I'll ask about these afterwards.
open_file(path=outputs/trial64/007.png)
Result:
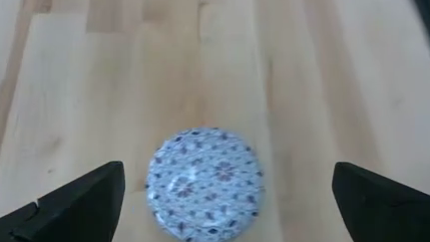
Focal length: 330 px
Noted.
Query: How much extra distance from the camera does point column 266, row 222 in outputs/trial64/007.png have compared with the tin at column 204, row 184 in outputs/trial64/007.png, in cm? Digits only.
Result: 3
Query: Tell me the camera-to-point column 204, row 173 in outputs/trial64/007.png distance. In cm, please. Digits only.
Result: 17
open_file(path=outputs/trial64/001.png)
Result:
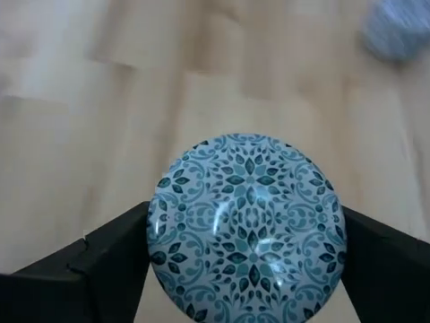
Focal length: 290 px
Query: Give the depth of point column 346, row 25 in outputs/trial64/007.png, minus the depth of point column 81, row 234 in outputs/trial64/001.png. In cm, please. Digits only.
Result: 9
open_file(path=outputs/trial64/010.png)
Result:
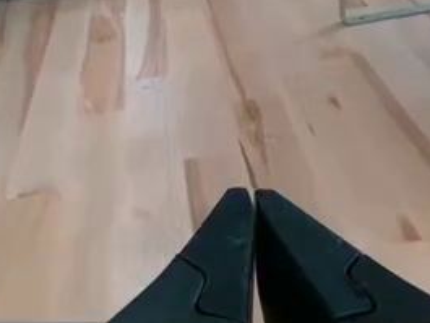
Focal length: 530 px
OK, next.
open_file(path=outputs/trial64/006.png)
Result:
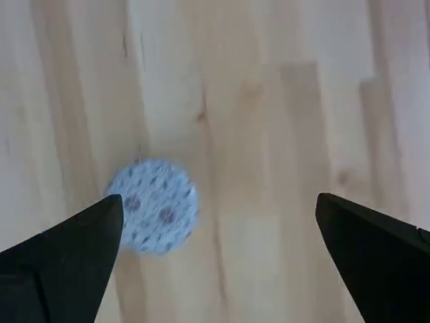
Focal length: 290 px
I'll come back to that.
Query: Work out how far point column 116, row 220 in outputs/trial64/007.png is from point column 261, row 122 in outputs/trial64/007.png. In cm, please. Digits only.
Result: 15
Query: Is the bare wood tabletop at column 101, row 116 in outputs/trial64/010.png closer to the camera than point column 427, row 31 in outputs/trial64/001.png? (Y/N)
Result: N
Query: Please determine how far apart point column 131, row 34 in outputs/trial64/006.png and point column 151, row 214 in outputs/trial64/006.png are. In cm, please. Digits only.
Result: 13
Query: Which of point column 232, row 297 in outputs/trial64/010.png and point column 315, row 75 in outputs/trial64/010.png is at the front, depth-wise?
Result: point column 232, row 297 in outputs/trial64/010.png
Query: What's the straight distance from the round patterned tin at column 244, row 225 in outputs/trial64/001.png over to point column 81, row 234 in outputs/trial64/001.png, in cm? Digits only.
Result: 13
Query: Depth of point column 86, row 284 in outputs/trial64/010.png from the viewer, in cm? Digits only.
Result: 32
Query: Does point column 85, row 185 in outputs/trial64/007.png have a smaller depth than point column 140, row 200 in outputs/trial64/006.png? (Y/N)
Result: Y
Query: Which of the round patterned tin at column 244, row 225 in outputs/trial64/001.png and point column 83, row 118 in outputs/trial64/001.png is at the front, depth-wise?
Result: round patterned tin at column 244, row 225 in outputs/trial64/001.png
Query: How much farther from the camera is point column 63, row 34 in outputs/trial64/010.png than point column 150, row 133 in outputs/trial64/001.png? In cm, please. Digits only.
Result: 38
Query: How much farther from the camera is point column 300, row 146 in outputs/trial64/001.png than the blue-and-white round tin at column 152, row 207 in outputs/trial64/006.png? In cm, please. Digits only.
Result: 3
